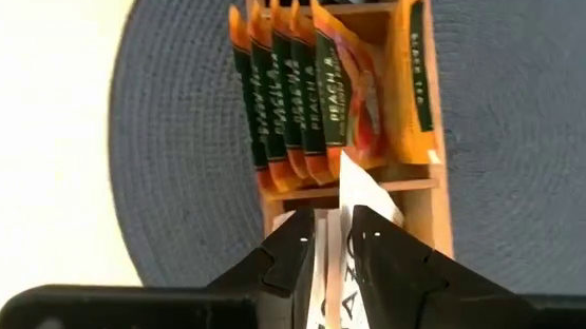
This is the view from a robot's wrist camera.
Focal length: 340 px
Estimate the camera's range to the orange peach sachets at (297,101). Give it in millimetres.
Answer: The depth is 121 millimetres.
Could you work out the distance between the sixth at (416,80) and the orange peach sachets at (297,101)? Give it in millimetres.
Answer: The distance is about 45 millimetres.
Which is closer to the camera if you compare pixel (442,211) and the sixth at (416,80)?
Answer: The sixth at (416,80).
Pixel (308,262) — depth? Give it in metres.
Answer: It's about 0.083 metres away.
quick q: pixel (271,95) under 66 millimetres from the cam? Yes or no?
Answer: no
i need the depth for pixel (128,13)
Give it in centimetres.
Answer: Roughly 18.4 centimetres.
